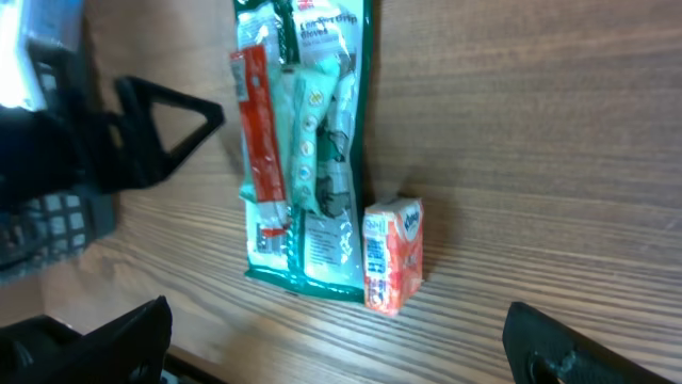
Of point <80, 312> and point <676, 310>, which sits deeper in the scene? Point <80, 312>
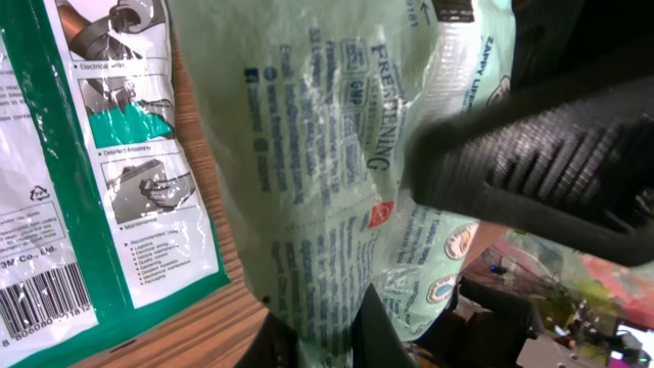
Of point <97, 271> and point <31, 136>, which sits deeper in the scene? Point <97, 271>
